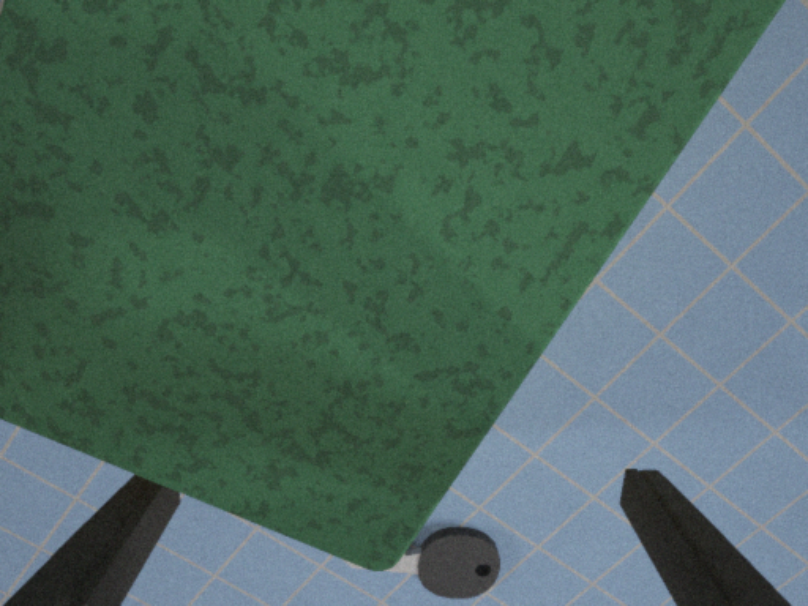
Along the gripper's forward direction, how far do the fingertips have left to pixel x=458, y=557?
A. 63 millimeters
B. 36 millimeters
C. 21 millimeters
C
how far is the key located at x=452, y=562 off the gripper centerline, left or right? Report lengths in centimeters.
Right 1.2 centimeters
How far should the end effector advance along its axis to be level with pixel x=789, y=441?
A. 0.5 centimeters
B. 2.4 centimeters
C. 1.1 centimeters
B
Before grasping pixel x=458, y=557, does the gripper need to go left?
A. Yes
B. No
B
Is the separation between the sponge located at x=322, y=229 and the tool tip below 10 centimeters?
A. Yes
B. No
A
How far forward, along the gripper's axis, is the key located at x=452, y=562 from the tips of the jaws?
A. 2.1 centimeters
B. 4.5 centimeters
A
